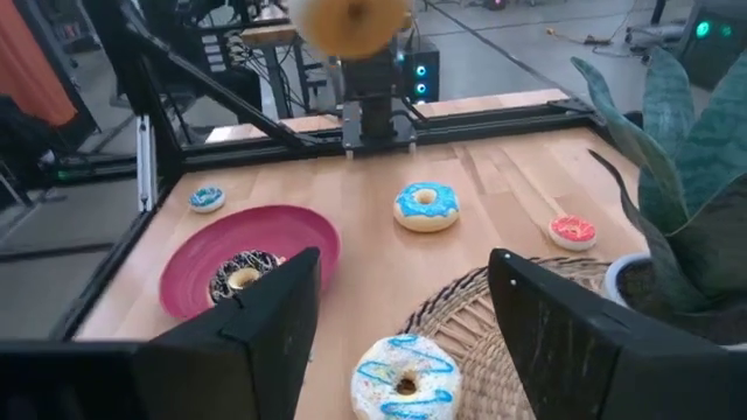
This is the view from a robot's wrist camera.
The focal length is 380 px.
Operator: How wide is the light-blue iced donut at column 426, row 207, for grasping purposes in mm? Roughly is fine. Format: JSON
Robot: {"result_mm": 82}
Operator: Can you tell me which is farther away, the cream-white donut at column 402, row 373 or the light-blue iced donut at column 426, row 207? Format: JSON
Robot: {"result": "light-blue iced donut"}
